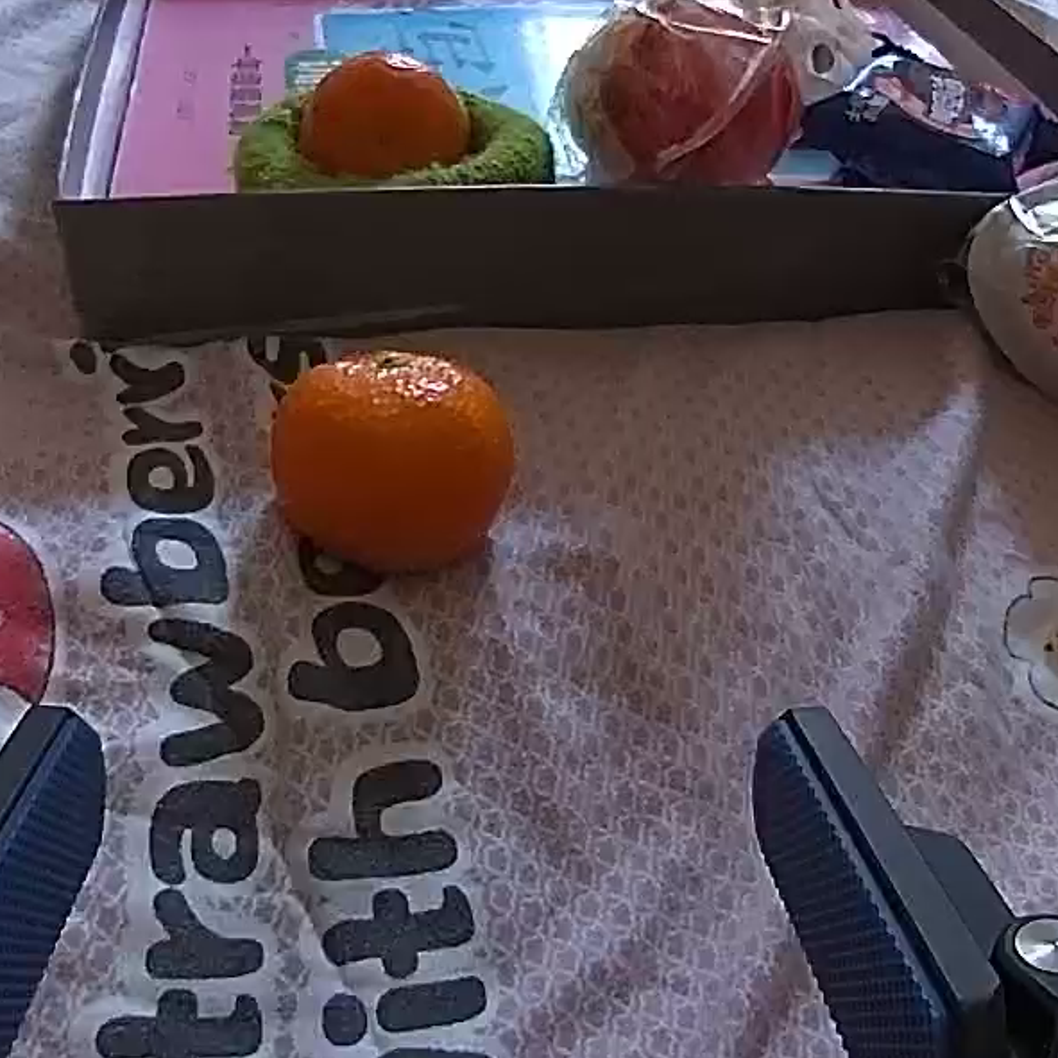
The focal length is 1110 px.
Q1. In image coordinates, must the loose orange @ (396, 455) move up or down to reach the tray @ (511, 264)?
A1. Up

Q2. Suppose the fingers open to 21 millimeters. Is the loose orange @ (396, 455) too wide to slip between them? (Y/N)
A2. Y

